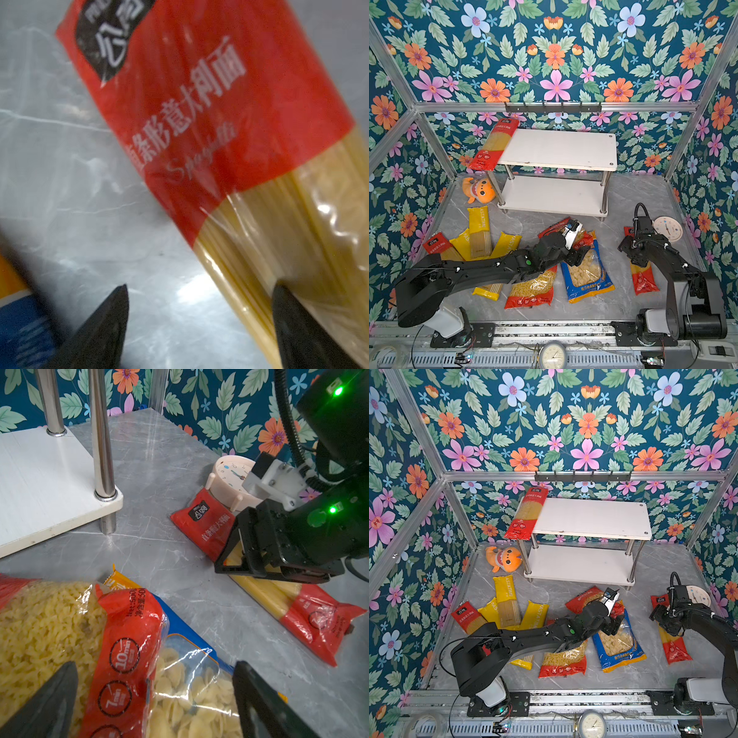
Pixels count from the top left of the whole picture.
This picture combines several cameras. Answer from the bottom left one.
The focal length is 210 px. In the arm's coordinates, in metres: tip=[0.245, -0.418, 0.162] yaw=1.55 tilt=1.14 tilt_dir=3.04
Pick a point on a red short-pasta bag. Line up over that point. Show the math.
Red short-pasta bag: pixel (18, 640)
Spot straight below the gripper: (141, 693)
Offset right in the picture ≈ -0.095 m
Offset up in the picture ≈ 0.034 m
Picture right, in the arm's axes = (cos(yaw), sin(yaw)) = (cos(1.55), sin(1.55)) = (0.021, 1.000)
Picture up, in the arm's axes = (-sin(yaw), cos(yaw)) = (-1.000, 0.021)
Move = offset right × picture right + offset up × picture up = -0.095 × (0.021, 1.000) + 0.034 × (-1.000, 0.021) = (-0.036, -0.094) m
Goal = tip + move = (0.245, -0.418) + (-0.036, -0.094) = (0.209, -0.512) m
Length of the move = √((-0.036)² + (-0.094)²) = 0.101 m
Lined up before the move (within 0.02 m)? 0.101 ≥ 0.02, so no
